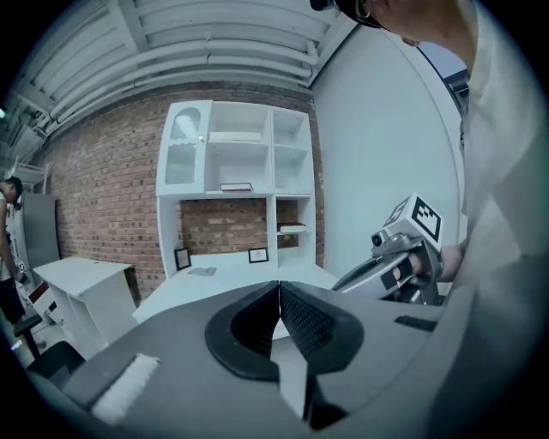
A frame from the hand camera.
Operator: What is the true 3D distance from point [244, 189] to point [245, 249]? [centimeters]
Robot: The direct distance between point [244, 189] and point [245, 249] works out to 46.5cm.
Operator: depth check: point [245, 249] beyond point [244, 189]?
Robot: yes
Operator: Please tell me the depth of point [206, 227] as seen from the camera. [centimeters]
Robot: The scene depth at point [206, 227] is 86.0cm.
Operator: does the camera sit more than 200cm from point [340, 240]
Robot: no
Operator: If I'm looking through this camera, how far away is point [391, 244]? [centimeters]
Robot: In camera coordinates, point [391, 244] has a depth of 15.1cm.
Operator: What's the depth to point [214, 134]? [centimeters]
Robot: From where the picture was taken, point [214, 134] is about 68.1cm away.
